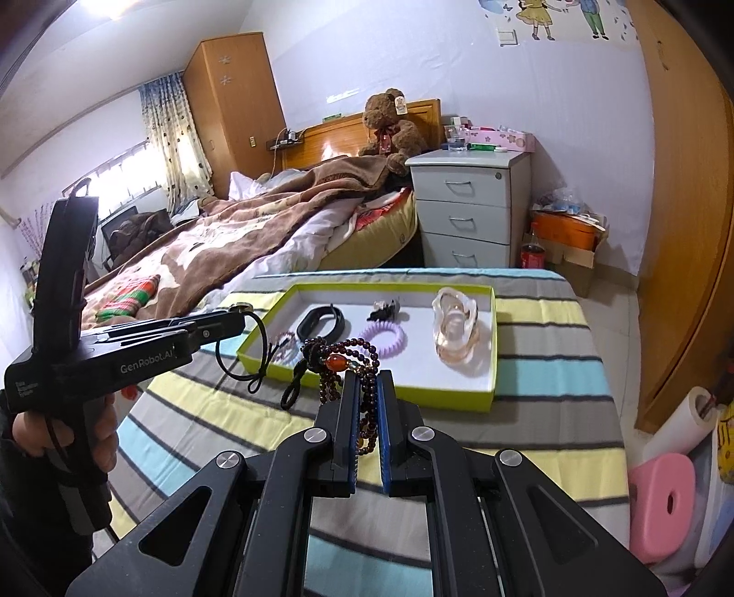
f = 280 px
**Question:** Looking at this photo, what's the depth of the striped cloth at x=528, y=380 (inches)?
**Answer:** 9.2 inches.

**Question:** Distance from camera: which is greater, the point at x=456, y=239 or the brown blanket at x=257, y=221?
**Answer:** The brown blanket at x=257, y=221.

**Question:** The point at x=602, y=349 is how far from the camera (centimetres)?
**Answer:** 75.7 centimetres.

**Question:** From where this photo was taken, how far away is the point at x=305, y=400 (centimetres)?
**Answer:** 27.6 centimetres.

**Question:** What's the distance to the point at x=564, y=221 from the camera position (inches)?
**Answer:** 35.1 inches.

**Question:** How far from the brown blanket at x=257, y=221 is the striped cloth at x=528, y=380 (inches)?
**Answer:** 50.3 inches.

